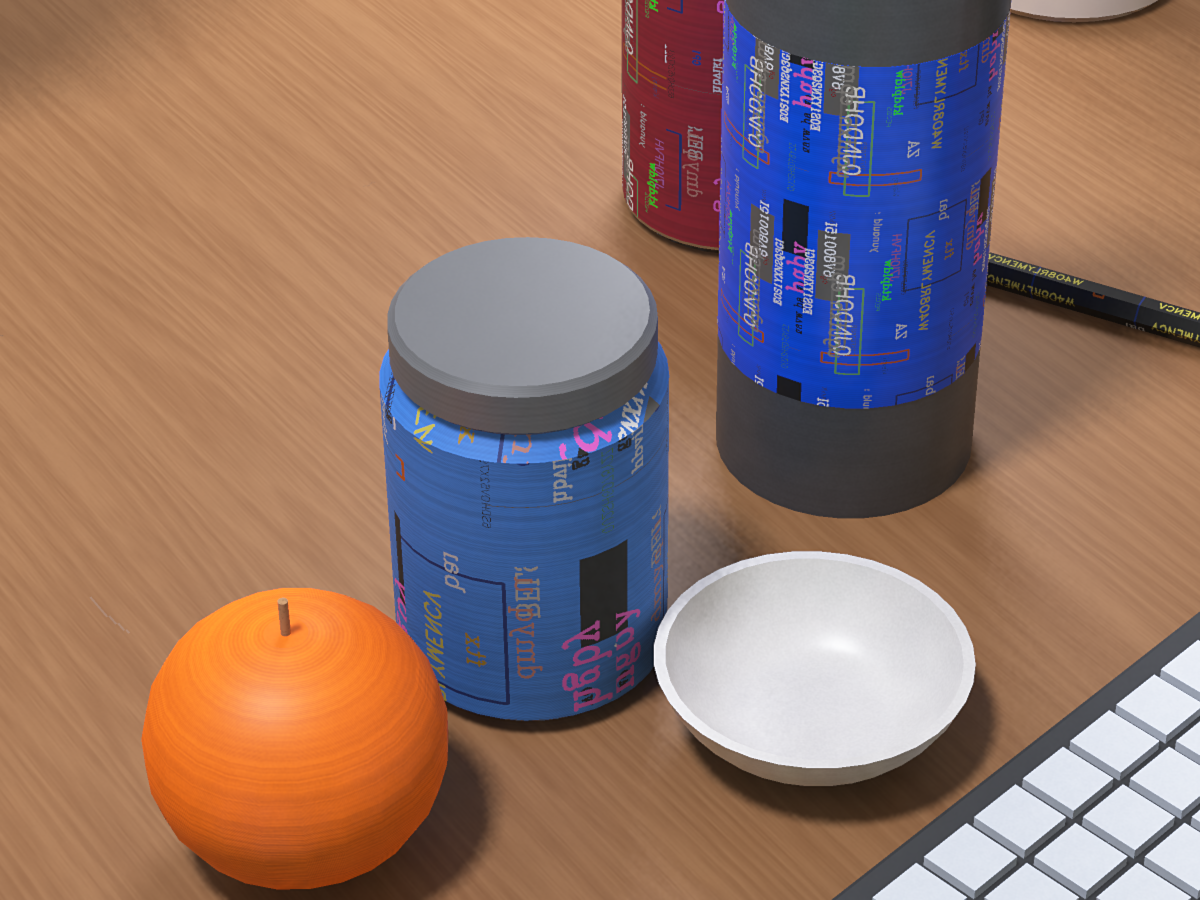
Prompt: From the camera's viewpoint, is point [62, 65] closer in than the bowl seen at [814, 666]? Return a boolean.
Response: False

Prompt: From the camera's viewpoint, is the jar seen at [528, 475] closer in than point [674, 458]? Return a boolean.
Response: True

Prompt: Find the distance between point [1180, 777] and the camera. Give it in centimeters. Digits only.
Response: 74.0

